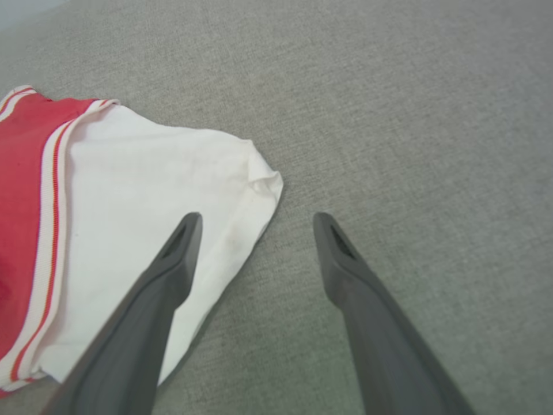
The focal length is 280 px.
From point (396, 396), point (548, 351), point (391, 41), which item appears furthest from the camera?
point (391, 41)

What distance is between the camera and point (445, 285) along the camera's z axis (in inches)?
4.87

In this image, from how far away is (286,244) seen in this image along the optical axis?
13.7cm

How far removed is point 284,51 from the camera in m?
0.184

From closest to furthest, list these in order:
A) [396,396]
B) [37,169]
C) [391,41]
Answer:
[396,396] < [37,169] < [391,41]

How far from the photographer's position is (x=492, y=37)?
17.3 centimetres

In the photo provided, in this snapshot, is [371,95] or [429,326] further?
[371,95]

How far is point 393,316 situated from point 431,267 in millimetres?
71

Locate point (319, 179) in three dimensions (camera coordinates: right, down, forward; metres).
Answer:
(0.022, -0.014, 0.146)

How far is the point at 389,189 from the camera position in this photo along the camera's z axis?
140 mm

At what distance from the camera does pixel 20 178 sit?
0.154 metres

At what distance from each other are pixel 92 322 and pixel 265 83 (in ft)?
0.532

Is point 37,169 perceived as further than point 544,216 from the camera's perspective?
Yes

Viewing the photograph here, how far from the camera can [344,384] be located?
11.6 cm

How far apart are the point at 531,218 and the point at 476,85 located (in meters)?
0.079

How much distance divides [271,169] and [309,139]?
2.8cm

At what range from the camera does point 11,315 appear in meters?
0.128

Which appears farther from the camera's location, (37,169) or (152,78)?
(152,78)

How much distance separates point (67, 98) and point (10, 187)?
0.227 ft

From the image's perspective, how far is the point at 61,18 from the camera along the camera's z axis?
0.253 metres

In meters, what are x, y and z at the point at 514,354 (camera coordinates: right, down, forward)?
(0.093, 0.057, 0.112)

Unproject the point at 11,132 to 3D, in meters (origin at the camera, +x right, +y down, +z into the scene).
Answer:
(-0.175, -0.049, 0.167)

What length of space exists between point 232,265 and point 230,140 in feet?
0.222
